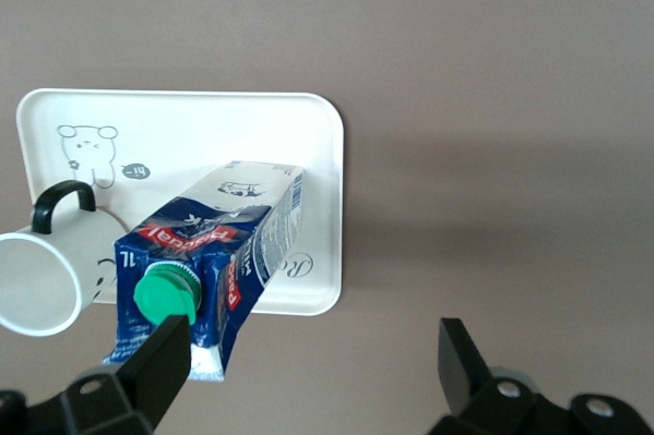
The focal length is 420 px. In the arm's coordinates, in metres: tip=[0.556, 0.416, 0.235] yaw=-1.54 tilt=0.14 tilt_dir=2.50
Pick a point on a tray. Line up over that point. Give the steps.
Tray: at (149, 143)
Spot straight below the gripper: (354, 181)
Error right in the picture ≈ -0.196 m
Error up in the picture ≈ 0.037 m
Picture right, in the arm's axes = (cos(yaw), sin(yaw)) = (cos(-1.54), sin(-1.54)) = (0.031, -1.000)
Picture up, in the arm's axes = (-sin(yaw), cos(yaw)) = (1.000, 0.031)
Move = error right · picture right + error up · picture up = -0.196 · (0.031, -1.000) + 0.037 · (1.000, 0.031) = (0.031, 0.197) m
New position = tip + move = (0.556, 0.416) + (0.031, 0.197) = (0.587, 0.613) m
Distance to move = √(0.031² + 0.197²) = 0.199 m
Lined up before the move (within 0.02 m)? 0.199 ≥ 0.02, so no
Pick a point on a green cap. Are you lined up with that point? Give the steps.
Green cap: at (167, 290)
Spot straight below the gripper: (354, 181)
Error right in the picture ≈ -0.081 m
Error up in the picture ≈ -0.006 m
Picture right, in the arm's axes = (cos(yaw), sin(yaw)) = (cos(-1.54), sin(-1.54)) = (0.031, -1.000)
Picture up, in the arm's axes = (-sin(yaw), cos(yaw)) = (1.000, 0.031)
Move = error right · picture right + error up · picture up = -0.081 · (0.031, -1.000) + (-0.006) · (1.000, 0.031) = (-0.009, 0.081) m
New position = tip + move = (0.556, 0.416) + (-0.009, 0.081) = (0.547, 0.497) m
Distance to move = √((-0.009)² + 0.081²) = 0.081 m
Lined up (within 0.02 m)? 0.081 ≥ 0.02, so no
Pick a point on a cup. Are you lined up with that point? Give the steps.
Cup: at (51, 274)
Spot straight below the gripper: (354, 181)
Error right in the picture ≈ -0.298 m
Error up in the picture ≈ -0.089 m
Picture right, in the arm's axes = (cos(yaw), sin(yaw)) = (cos(-1.54), sin(-1.54)) = (0.031, -1.000)
Picture up, in the arm's axes = (-sin(yaw), cos(yaw)) = (1.000, 0.031)
Move = error right · picture right + error up · picture up = -0.298 · (0.031, -1.000) + (-0.089) · (1.000, 0.031) = (-0.098, 0.295) m
New position = tip + move = (0.556, 0.416) + (-0.098, 0.295) = (0.458, 0.711) m
Distance to move = √((-0.098)² + 0.295²) = 0.311 m
Lined up (within 0.02 m)? 0.311 ≥ 0.02, so no
